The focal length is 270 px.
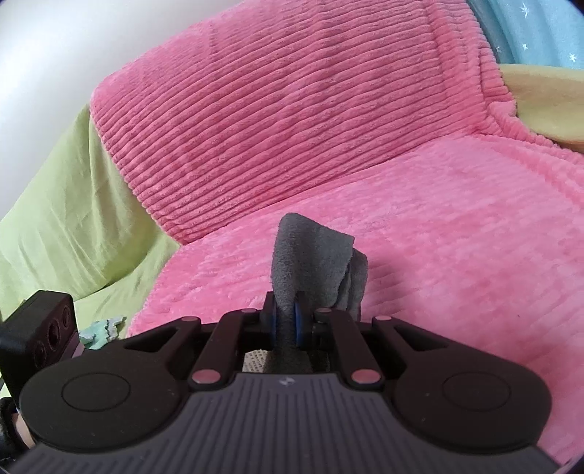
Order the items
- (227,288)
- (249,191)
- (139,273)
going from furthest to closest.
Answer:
(139,273) → (249,191) → (227,288)

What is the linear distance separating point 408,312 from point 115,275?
715 millimetres

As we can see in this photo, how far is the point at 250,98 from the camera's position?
0.426 m

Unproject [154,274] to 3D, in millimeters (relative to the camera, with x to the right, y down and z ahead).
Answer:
(-317, 86, 576)

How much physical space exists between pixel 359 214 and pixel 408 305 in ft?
0.586

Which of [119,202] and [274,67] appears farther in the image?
[119,202]

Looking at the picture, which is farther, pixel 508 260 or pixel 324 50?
pixel 324 50

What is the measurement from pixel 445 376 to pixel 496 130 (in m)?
0.467

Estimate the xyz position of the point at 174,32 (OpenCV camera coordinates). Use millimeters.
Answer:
(-289, -510, 487)

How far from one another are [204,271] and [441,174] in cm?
39.9

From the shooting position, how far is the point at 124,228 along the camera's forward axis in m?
0.581

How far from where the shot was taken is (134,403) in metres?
0.043

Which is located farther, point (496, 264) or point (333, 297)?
point (496, 264)

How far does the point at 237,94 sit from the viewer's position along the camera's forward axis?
423mm

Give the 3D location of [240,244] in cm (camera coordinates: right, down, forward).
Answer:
(-8.4, 1.1, 45.6)

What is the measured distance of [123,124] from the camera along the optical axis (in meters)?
0.445

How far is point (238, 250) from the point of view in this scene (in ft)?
1.438

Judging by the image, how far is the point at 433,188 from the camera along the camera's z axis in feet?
1.101

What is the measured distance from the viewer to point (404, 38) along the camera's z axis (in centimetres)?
33.6

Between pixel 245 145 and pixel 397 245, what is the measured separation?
1.046 ft

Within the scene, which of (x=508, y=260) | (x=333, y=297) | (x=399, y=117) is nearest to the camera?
(x=333, y=297)

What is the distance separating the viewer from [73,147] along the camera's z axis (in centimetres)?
48.1

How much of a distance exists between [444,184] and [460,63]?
231mm
